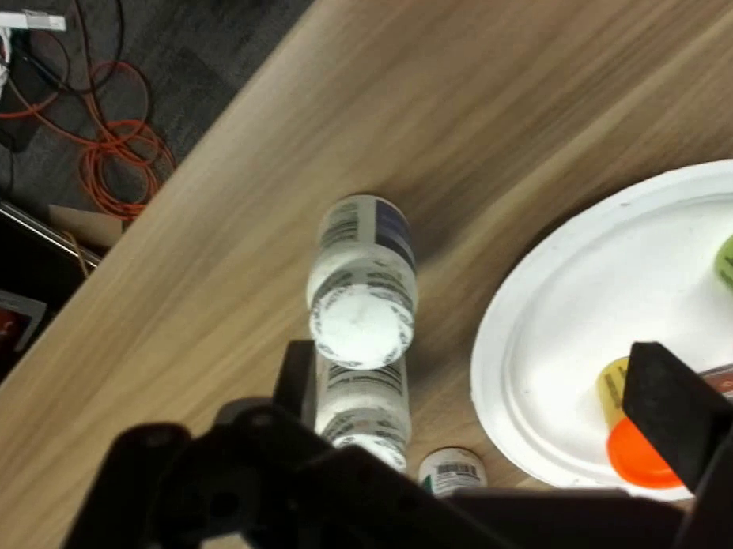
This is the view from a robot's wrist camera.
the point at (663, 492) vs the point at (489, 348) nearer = point at (489, 348)
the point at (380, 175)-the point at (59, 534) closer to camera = point at (380, 175)
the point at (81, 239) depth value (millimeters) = 1471
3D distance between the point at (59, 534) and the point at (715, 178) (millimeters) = 461
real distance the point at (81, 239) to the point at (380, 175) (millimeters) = 1400
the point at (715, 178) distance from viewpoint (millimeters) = 250
